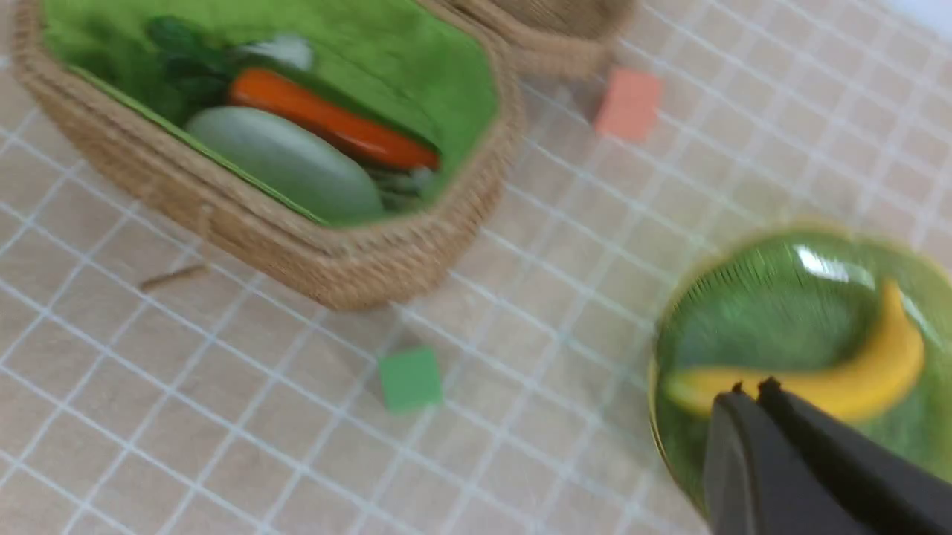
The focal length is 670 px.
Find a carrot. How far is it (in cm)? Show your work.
Location: (262, 90)
Edge pixels: (234, 80), (436, 169)
Apparent size = √((436 − 234)² + (169 − 80)²) = 221 px
Physical size ≈ 13.7 cm
Distance from the camera = focal length × physical size ÷ apparent size = 670 × 13.7 ÷ 221 = 41.5 cm
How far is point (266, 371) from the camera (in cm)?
42.9
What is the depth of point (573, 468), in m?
0.434
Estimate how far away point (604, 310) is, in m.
0.468
